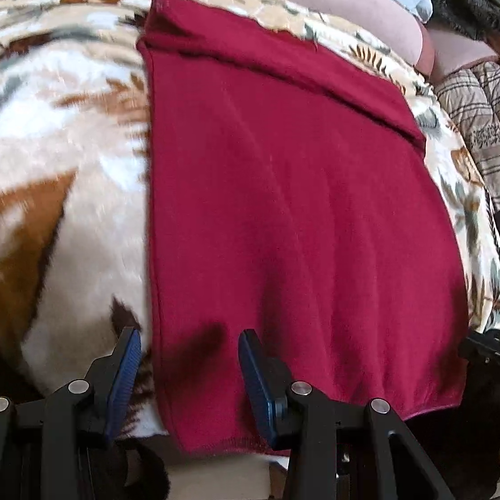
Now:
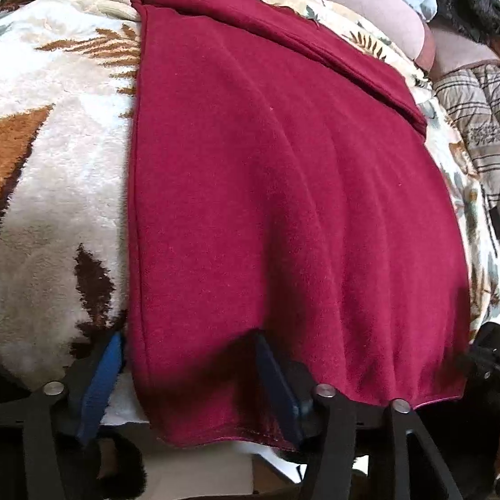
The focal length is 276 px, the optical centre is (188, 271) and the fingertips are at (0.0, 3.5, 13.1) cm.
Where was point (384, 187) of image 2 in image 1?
[377, 219]
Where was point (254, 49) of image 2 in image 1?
[254, 92]
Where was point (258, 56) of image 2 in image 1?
[258, 98]
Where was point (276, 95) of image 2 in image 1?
[274, 142]
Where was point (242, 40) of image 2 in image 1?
[242, 82]
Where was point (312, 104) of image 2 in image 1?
[309, 145]
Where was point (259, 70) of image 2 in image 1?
[259, 117]
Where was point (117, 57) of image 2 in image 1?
[129, 113]
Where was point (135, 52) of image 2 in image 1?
[145, 107]
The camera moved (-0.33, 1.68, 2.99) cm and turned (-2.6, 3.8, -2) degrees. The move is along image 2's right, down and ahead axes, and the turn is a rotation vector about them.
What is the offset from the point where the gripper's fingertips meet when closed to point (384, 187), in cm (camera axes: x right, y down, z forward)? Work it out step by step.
In image 1: (377, 219)
Lens distortion: too large to triangulate
Depth by eye ≈ 15.9 cm
Right of the camera ≈ 14.5 cm
Down from the camera ≈ -6.2 cm
Offset = (right, down, depth) − fingertips = (14.5, -6.2, 15.9) − (0.0, 3.5, 13.1) = (14.5, -9.7, 2.8) cm
Between the fingers? no
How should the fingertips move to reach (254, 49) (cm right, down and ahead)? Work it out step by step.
In image 1: (254, 92)
Lens distortion: too large to triangulate
Depth by eye ≈ 16.5 cm
Right of the camera ≈ 5.4 cm
Down from the camera ≈ -17.9 cm
Offset = (right, down, depth) − fingertips = (5.4, -17.9, 16.5) − (0.0, 3.5, 13.1) = (5.4, -21.4, 3.4) cm
Between the fingers? no
